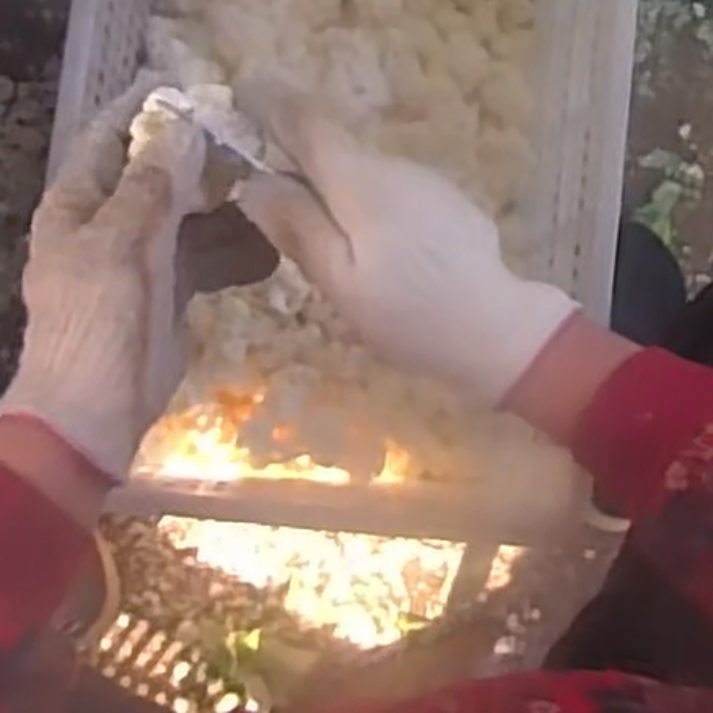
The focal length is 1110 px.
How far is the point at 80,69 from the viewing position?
680 millimetres

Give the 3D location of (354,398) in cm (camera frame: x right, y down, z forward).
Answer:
(-0.1, 3.1, 85.9)

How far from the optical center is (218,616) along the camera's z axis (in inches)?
36.52

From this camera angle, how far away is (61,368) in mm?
445

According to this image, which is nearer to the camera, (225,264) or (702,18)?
(225,264)

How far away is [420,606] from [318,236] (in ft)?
1.775

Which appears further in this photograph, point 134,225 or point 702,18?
point 702,18

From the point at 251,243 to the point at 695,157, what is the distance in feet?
1.880

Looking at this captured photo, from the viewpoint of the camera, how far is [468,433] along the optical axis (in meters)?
0.917

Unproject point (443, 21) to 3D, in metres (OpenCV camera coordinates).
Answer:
(0.070, -0.268, 0.867)

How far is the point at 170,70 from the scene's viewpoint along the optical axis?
81.5 centimetres

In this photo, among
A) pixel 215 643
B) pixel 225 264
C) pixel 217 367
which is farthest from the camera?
pixel 215 643

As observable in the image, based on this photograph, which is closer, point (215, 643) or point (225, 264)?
point (225, 264)

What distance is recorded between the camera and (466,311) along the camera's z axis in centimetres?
48.0

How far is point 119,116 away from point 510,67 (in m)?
0.460

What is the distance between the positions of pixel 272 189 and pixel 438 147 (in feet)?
1.269

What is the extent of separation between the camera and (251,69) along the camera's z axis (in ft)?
2.655

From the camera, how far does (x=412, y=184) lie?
1.581ft

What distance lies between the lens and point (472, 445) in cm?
92.1

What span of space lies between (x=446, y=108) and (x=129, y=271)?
45.0 centimetres

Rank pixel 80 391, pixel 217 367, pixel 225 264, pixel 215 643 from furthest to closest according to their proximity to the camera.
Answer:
pixel 215 643 > pixel 217 367 > pixel 225 264 > pixel 80 391

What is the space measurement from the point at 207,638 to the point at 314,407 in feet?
0.770

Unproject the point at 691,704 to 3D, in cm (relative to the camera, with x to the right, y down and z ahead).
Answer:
(10.7, 11.1, 35.7)
